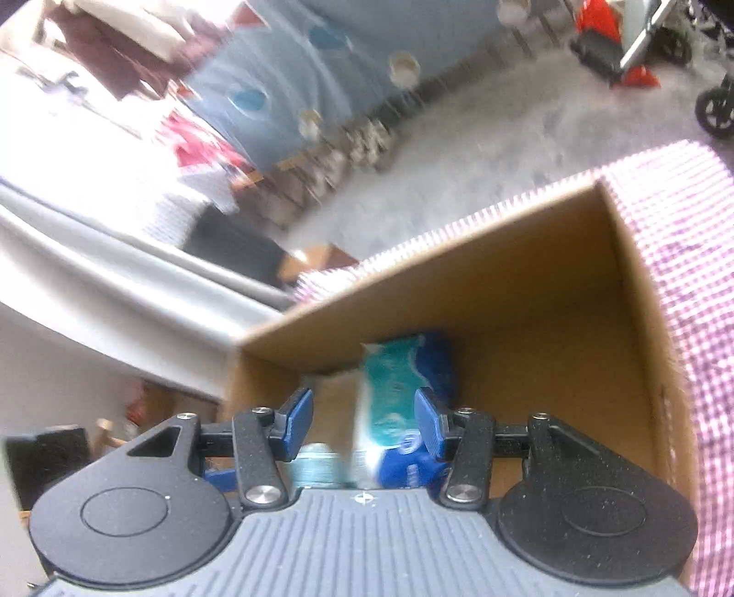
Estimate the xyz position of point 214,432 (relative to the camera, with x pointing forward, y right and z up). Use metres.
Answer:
(0.085, -0.042, -0.033)

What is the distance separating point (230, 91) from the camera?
1.311 meters

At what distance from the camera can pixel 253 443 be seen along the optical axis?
0.076 m

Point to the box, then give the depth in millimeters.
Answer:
[528, 294], 220 millimeters

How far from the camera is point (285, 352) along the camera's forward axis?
34.6cm

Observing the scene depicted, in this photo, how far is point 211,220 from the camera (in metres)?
1.324

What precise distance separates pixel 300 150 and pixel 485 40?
1.090 m

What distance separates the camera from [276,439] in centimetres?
9.0

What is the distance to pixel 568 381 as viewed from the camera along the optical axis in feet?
0.674

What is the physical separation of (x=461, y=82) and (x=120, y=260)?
1528mm

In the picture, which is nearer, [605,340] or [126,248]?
[605,340]

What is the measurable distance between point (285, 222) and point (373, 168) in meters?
0.675

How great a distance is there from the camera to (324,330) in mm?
291

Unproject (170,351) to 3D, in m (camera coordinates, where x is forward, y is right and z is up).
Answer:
(1.060, -0.685, -0.130)

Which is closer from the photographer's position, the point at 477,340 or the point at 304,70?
the point at 477,340

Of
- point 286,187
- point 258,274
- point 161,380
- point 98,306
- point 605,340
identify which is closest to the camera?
point 605,340

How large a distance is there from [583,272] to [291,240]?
1668mm

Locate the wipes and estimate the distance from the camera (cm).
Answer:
(395,391), 27.0 cm

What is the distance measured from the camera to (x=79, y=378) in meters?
1.115
